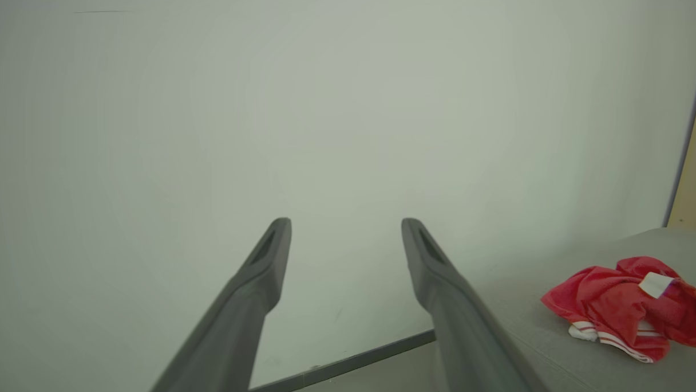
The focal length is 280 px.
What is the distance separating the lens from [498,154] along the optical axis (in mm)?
807

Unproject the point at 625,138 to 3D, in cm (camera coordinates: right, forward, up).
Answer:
(113.1, 106.2, 23.8)

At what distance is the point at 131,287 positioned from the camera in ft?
1.721

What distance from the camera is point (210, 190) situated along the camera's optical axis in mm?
553

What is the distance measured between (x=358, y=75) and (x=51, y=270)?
698 mm

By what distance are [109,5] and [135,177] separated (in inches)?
11.09

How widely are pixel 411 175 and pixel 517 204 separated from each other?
43.7 cm

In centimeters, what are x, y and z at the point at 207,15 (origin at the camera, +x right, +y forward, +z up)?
(-24.6, 48.5, 31.7)

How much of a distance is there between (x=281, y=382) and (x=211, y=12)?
0.837 metres

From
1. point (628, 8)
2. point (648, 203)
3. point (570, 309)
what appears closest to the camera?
point (570, 309)

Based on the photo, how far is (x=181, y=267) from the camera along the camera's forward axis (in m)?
0.555

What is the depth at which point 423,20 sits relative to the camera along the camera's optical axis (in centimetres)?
63.7

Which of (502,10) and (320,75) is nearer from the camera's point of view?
(320,75)

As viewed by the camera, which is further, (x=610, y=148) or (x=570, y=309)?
(x=610, y=148)

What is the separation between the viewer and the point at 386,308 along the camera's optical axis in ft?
2.562

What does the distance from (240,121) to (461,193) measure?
0.607 meters

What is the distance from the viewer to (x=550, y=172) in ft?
3.001

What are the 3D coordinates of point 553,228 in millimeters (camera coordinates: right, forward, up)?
(771, 995, -121)

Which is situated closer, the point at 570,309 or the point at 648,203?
the point at 570,309

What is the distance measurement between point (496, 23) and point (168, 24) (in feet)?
2.435

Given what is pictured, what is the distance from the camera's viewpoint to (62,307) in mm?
480

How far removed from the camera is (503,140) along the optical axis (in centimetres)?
80.2

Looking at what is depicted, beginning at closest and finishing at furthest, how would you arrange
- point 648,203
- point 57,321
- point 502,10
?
point 57,321 < point 502,10 < point 648,203
